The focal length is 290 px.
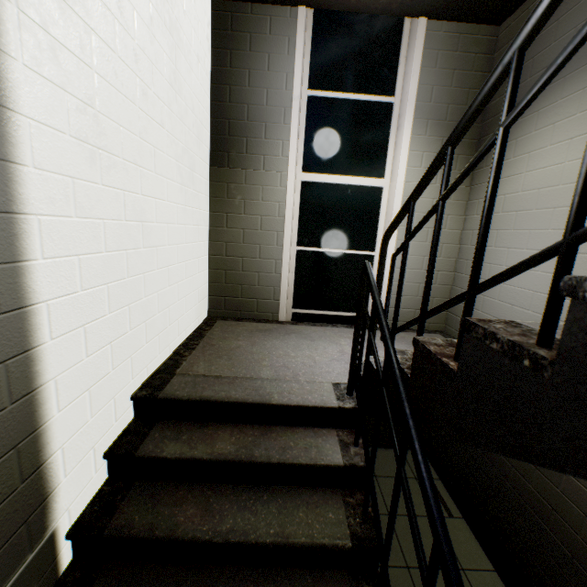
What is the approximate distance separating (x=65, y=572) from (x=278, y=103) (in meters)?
3.94

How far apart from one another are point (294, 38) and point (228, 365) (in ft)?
11.1

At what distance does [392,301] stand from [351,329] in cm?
65

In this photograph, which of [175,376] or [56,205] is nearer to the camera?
[56,205]

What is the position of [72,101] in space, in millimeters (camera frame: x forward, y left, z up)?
(1240, 932, 812)

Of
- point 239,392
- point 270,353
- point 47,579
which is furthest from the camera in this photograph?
point 270,353

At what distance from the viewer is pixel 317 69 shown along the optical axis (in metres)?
3.30

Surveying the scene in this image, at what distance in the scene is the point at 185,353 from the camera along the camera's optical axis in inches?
100

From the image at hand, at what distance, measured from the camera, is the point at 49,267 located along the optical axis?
118 centimetres

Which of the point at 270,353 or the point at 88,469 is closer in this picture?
the point at 88,469

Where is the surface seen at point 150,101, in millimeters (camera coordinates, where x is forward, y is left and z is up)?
(1898, 923, 1243)

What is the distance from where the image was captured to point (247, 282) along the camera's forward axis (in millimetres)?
3592

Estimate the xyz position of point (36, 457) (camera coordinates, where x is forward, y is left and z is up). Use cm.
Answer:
(117, 103, -65)

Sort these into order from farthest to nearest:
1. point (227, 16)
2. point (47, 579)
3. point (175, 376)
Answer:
point (227, 16) > point (175, 376) > point (47, 579)

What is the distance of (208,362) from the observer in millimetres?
2410

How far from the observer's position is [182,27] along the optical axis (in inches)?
91.7

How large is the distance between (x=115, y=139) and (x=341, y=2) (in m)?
2.85

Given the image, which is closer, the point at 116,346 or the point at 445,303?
the point at 445,303

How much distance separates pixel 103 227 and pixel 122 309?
492 mm

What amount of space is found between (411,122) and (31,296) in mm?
3650

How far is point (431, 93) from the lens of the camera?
319cm

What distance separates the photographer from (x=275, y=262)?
3.55m

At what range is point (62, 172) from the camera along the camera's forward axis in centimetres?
121
